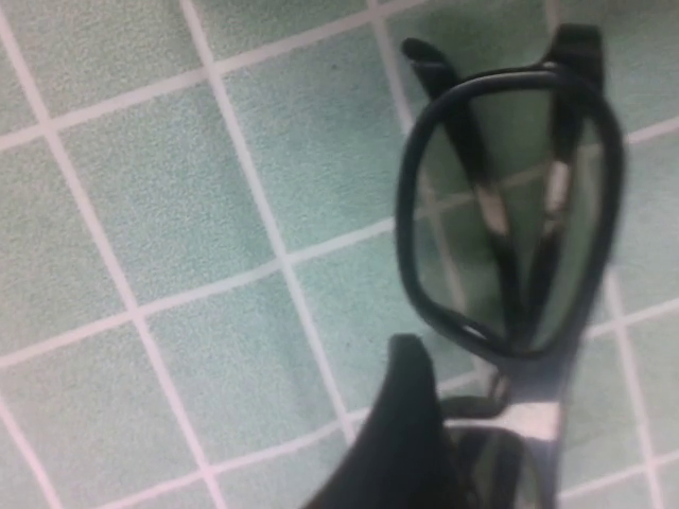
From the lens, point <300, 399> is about 17.2 centimeters away.
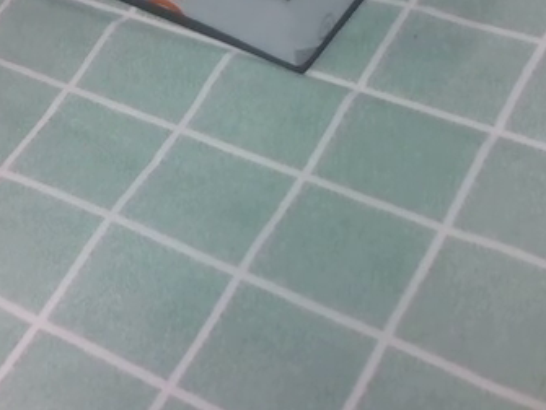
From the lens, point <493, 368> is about 27.3 centimeters away.
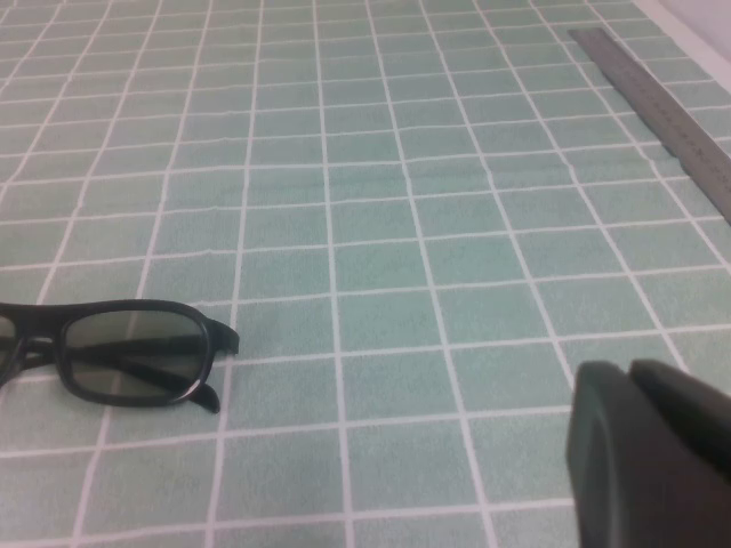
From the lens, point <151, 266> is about 37.5 centimeters away.
